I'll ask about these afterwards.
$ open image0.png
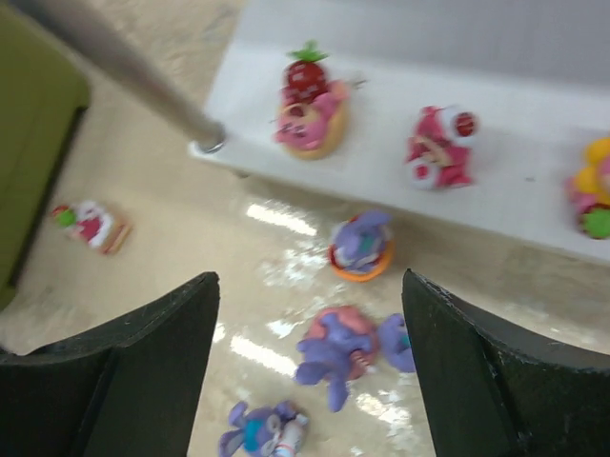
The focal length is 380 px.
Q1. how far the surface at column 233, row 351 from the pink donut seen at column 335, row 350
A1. 11.6 centimeters

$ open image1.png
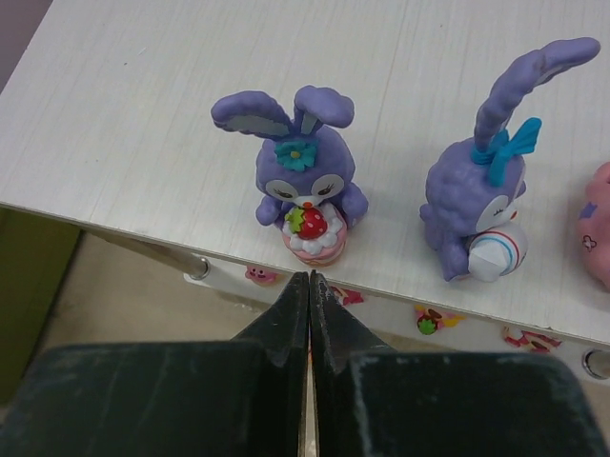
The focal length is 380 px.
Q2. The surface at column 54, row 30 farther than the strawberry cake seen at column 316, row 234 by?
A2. 9.8 centimeters

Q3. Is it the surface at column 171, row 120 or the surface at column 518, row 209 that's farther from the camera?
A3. the surface at column 171, row 120

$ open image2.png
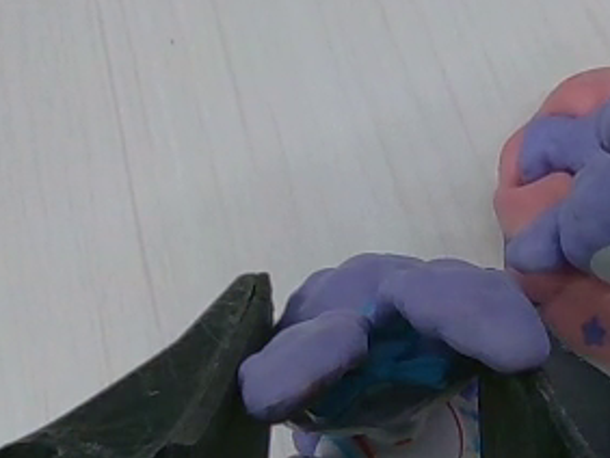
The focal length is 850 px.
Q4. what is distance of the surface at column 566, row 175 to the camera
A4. 15.8 centimeters

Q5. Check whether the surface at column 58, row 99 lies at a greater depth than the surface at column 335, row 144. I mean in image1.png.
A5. yes

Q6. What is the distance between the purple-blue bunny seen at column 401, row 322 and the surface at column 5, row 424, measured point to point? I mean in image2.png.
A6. 13.7 centimeters

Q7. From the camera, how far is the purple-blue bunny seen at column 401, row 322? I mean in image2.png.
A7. 12.5 centimeters

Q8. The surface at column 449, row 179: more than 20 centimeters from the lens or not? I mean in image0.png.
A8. yes

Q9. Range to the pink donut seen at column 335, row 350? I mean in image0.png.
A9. 28.0 centimeters

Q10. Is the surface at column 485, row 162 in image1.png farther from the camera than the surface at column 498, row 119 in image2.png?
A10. no

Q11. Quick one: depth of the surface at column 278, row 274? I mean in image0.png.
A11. 35.2 centimeters

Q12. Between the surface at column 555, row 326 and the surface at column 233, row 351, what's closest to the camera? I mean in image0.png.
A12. the surface at column 555, row 326

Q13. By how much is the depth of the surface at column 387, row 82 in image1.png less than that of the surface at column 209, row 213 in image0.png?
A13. 19.4 centimeters

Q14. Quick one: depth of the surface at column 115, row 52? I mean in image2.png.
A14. 24.9 centimeters

